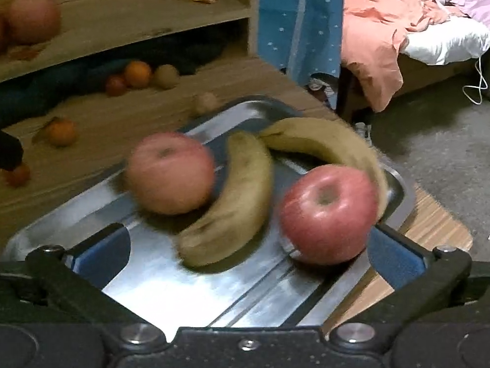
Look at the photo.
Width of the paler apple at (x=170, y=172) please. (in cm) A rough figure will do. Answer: 7 cm.
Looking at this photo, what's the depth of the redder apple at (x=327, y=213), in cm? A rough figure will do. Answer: 23 cm.
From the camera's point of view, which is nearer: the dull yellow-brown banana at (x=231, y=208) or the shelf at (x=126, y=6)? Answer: The dull yellow-brown banana.
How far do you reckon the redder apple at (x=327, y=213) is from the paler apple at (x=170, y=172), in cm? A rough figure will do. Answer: 11 cm.
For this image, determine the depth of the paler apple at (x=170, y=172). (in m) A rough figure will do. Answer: 0.26 m.
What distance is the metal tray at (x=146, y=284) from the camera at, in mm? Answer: 238 mm.
